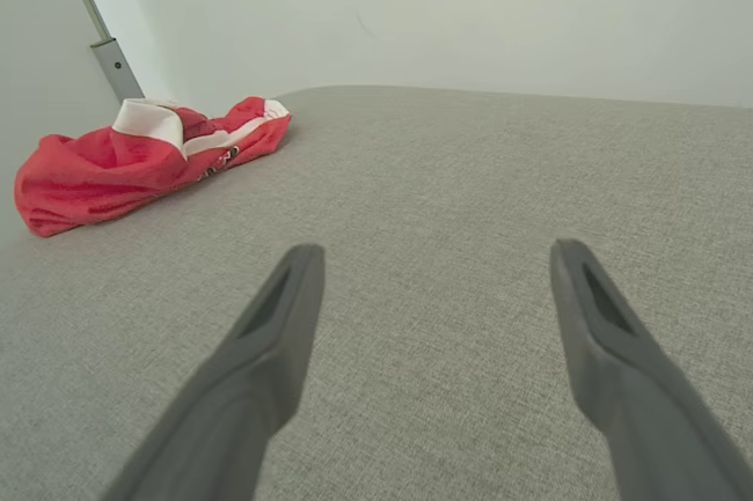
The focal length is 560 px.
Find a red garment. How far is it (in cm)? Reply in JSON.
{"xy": [93, 175], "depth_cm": 37.1}
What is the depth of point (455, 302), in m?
0.243
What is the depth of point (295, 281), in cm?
9.7
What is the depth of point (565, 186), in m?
0.303
